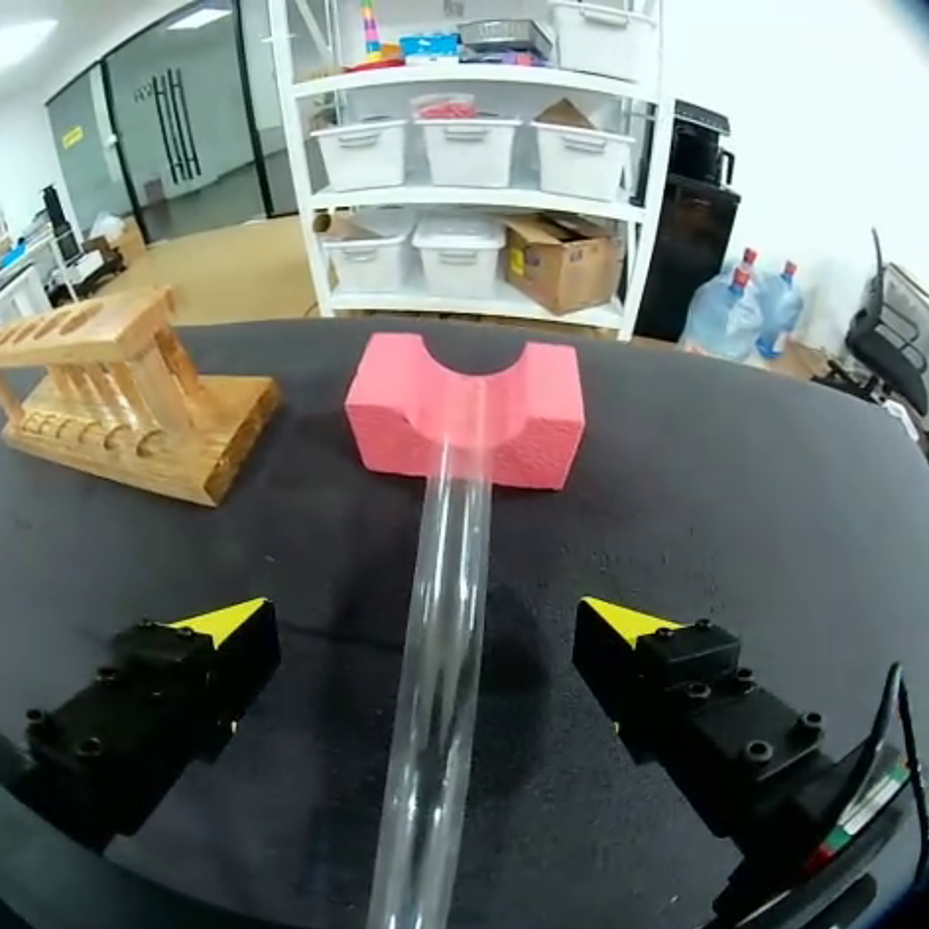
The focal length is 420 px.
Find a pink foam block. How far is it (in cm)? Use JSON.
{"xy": [408, 402], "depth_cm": 14.4}
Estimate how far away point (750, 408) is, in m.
0.190
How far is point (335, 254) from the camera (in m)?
1.327
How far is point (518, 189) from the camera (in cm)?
104.6
